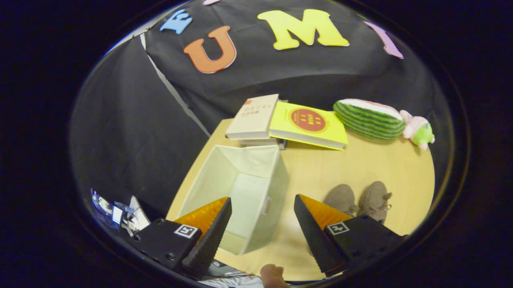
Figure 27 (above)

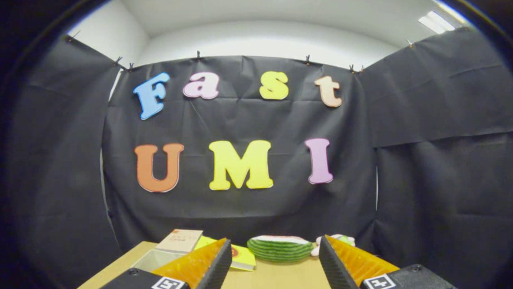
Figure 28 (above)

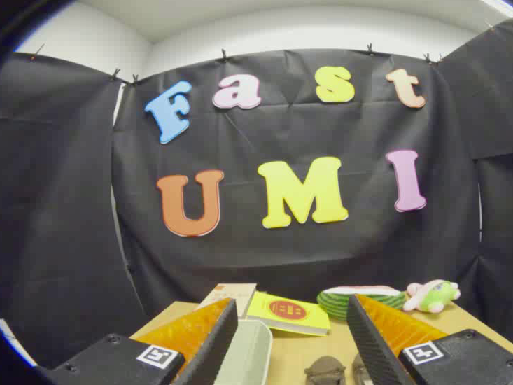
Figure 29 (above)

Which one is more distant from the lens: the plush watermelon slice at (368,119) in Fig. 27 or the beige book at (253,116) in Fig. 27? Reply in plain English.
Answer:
Of the plush watermelon slice at (368,119) in Fig. 27 and the beige book at (253,116) in Fig. 27, the one with the larger depth is the beige book.
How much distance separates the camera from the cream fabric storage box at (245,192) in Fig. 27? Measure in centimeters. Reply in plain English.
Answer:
The camera is separated from the cream fabric storage box at (245,192) in Fig. 27 by 37.3 cm.
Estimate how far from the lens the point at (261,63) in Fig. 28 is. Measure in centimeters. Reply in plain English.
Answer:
The picture puts the point at (261,63) in Fig. 28 at a depth of 116.0 cm.
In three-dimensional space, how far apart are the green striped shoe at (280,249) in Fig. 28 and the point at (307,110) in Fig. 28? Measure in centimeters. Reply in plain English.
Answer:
The real-world distance between the green striped shoe at (280,249) in Fig. 28 and the point at (307,110) in Fig. 28 is approximately 89.8 cm.
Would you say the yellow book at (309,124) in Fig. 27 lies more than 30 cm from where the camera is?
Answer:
yes
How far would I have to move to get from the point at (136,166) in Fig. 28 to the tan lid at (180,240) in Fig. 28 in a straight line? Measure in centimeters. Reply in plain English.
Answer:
distance from the point at (136,166) in Fig. 28 to the tan lid at (180,240) in Fig. 28 is roughly 62.3 cm
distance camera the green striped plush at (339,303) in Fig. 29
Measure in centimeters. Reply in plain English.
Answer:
The distance between the lens and the green striped plush at (339,303) in Fig. 29 is 54.6 cm.
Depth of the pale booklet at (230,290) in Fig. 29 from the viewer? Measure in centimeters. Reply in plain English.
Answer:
The distance between the lens and the pale booklet at (230,290) in Fig. 29 is 74.5 cm.
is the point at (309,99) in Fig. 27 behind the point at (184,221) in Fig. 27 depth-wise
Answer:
yes
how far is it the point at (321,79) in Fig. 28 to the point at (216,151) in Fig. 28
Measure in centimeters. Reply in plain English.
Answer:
Straight-line distance, the point at (321,79) in Fig. 28 to the point at (216,151) in Fig. 28: 89.1 cm.
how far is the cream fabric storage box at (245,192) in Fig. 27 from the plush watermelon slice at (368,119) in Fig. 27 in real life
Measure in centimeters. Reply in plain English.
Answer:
The plush watermelon slice at (368,119) in Fig. 27 and the cream fabric storage box at (245,192) in Fig. 27 sit about 46.3 cm from each other.
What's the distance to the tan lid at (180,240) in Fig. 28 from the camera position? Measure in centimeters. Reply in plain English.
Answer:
From where the picture was taken, the tan lid at (180,240) in Fig. 28 is about 62.8 cm away.
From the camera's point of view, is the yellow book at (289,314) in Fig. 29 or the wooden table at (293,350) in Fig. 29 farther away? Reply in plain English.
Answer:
For the wooden table at (293,350) in Fig. 29 versus the yellow book at (289,314) in Fig. 29, the deeper object is the yellow book.
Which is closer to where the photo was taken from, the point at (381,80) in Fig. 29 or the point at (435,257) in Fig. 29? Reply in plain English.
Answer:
Between the point at (381,80) in Fig. 29 and the point at (435,257) in Fig. 29, the lens is nearest to the point at (435,257) in Fig. 29.
